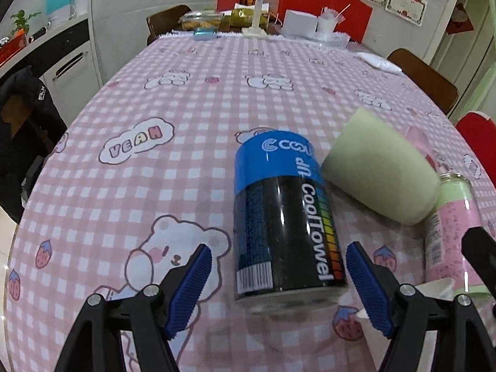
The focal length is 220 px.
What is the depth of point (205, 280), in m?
0.10
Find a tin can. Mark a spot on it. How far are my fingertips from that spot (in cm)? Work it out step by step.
Where the fingertips would meet: pixel (277, 246), depth: about 13.1 cm
Tin can: pixel (288, 261), depth: about 9.6 cm
Forward = object depth - fingertip depth = 9.6 - 13.1 = -3.5 cm
Right of the fingertips: about 0.5 cm
Down from the fingertips: about -0.2 cm
Total distance = sqrt(forward^2 + right^2 + down^2) = sqrt((-3.5)^2 + 0.5^2 + (-0.2)^2) = 3.5 cm
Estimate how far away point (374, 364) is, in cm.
11.5
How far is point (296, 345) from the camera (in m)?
0.12
